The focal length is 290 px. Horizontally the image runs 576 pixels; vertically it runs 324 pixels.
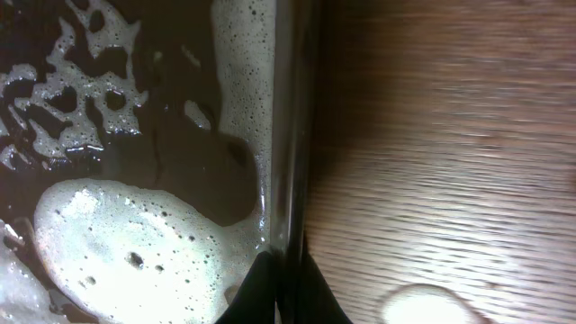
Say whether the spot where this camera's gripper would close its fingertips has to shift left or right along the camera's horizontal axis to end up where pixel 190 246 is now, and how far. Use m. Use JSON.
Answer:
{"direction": "left", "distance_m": 0.033}

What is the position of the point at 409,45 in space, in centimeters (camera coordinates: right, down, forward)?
(3.0, -2.8, 6.9)

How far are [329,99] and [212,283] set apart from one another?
7.8 cm

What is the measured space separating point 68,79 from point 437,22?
105 millimetres

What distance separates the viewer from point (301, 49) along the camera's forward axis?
0.240 ft

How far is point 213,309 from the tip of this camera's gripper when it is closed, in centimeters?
3.8

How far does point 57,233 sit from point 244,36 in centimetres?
10.9

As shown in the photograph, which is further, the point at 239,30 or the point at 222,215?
the point at 222,215

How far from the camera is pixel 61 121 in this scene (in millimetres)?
96

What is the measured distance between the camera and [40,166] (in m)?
0.105

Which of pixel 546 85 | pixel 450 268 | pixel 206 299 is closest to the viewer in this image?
pixel 546 85

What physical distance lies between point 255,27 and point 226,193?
49mm

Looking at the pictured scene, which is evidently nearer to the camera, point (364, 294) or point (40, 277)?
point (364, 294)

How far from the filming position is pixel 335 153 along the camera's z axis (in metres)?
0.082

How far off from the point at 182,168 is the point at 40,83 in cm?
5.4

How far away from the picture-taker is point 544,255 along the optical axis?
0.080 m

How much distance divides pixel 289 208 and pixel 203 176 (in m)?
0.028

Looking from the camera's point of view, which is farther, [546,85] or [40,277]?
[40,277]

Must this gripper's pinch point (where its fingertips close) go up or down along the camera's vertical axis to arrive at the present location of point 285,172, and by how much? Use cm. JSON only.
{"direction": "up", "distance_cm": 3.2}

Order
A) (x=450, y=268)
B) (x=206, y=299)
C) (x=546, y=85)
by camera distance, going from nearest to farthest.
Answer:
(x=546, y=85) → (x=450, y=268) → (x=206, y=299)

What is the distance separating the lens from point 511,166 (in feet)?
0.243

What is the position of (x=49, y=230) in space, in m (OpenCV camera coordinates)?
(-0.095, 0.028, 0.116)

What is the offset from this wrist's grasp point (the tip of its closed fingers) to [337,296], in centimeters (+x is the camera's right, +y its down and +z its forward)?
(1.8, 1.2, 0.6)

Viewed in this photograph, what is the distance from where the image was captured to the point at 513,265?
0.272ft

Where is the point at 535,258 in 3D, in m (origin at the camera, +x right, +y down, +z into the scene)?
(0.070, 0.027, 0.081)

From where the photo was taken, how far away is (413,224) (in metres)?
0.085

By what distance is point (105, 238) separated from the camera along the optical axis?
4.34 inches
